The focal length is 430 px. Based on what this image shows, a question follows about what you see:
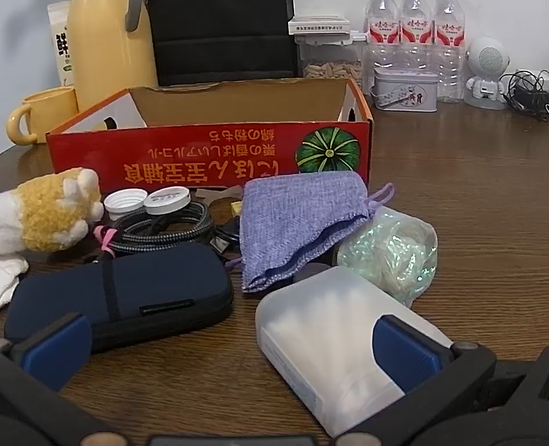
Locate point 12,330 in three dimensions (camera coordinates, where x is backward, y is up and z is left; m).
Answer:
(-0.210, -0.063, 0.149)

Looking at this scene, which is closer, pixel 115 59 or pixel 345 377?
pixel 345 377

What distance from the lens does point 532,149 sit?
0.52m

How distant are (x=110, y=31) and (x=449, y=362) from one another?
644 mm

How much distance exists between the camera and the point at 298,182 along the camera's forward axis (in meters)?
0.34

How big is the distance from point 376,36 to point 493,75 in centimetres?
23.3

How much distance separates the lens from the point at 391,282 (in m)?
0.23

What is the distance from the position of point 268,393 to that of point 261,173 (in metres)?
0.23

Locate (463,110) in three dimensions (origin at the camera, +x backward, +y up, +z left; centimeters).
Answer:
(-69.2, 19.4, -33.6)

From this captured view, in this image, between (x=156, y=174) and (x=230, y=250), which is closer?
(x=230, y=250)

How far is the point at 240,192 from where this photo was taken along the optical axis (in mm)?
406

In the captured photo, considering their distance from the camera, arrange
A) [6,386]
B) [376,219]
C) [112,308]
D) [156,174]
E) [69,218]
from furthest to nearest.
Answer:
[156,174] > [69,218] > [376,219] > [112,308] > [6,386]

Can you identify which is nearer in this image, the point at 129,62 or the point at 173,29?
the point at 129,62

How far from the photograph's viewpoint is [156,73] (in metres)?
0.67

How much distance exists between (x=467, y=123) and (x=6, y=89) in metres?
1.04

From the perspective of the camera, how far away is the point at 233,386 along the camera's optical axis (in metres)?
0.21

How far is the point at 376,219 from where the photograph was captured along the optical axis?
0.811 feet

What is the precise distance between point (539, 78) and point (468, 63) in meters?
0.14

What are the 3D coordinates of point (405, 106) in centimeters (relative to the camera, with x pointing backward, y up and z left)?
(-68.2, 19.1, -22.1)

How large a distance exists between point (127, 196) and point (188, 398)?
0.23 metres

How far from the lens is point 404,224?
0.25 metres

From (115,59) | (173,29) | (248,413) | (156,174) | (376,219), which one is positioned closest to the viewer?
(248,413)

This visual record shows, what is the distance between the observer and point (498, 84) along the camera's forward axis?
0.72 meters
